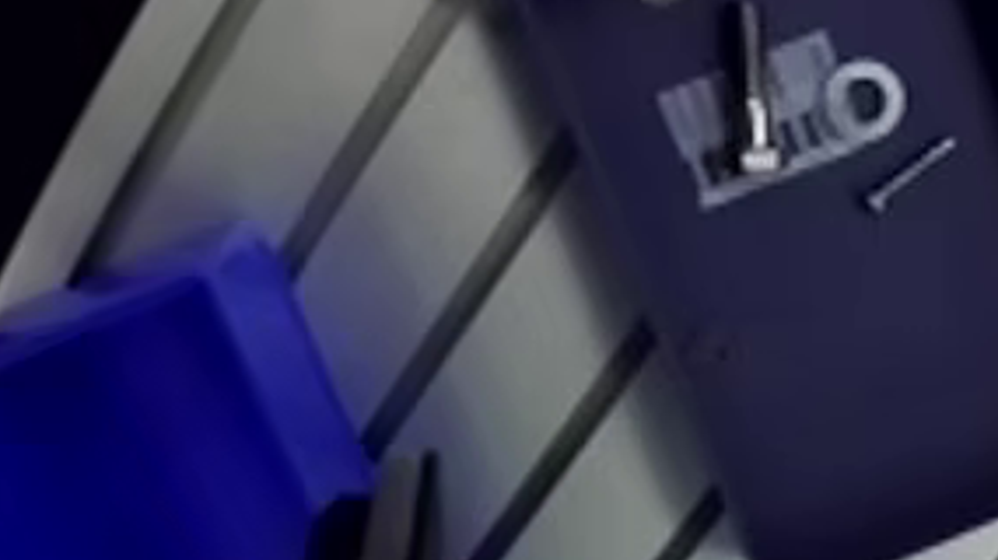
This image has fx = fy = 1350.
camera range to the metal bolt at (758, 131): 14 in
